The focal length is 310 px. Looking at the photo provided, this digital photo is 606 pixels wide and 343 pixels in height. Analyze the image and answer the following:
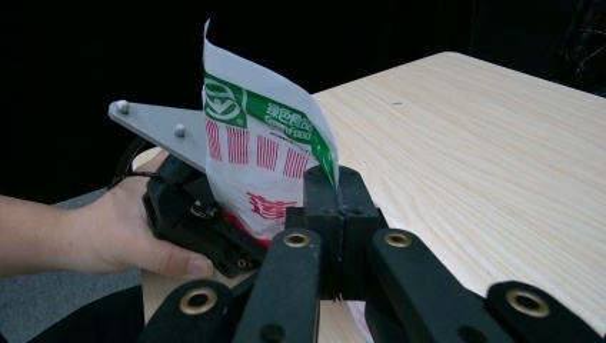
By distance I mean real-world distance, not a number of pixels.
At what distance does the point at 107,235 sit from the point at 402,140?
12.83 inches

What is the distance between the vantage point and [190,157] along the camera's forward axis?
6.27 inches

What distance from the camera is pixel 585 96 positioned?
422mm

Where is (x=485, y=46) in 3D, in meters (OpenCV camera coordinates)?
(0.809, -0.553, 1.366)

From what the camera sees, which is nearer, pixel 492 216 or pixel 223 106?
pixel 223 106

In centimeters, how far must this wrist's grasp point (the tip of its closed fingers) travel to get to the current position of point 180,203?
12.3

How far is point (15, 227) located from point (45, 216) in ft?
0.072

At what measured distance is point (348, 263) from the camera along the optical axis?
0.081m

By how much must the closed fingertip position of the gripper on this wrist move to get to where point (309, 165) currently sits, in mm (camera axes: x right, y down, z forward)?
(-6, -9, 4)

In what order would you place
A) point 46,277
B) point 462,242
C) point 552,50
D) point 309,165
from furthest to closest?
1. point 552,50
2. point 46,277
3. point 462,242
4. point 309,165

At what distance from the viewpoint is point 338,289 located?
83mm

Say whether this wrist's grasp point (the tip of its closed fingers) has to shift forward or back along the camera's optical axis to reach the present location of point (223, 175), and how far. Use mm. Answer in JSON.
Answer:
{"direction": "forward", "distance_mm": 36}

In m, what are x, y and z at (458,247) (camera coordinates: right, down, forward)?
(0.133, 0.066, 0.264)

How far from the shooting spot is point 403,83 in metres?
0.514

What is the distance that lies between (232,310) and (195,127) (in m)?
0.127

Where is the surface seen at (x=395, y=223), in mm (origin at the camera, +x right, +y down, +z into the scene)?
(87, 49, 292)

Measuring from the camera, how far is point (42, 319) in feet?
3.411

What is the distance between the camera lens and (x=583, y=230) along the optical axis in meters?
0.262

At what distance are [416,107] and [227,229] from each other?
349mm

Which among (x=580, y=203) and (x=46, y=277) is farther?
(x=46, y=277)

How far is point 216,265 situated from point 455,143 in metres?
0.309

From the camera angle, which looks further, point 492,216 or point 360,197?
point 492,216

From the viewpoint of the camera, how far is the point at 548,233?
10.38 inches

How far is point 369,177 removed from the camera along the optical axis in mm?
345

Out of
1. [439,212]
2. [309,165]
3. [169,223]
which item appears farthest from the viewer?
[439,212]

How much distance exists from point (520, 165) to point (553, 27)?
131.0 cm

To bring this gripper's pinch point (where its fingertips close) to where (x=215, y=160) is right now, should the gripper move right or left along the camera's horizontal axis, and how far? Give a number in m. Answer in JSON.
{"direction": "left", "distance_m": 0.049}
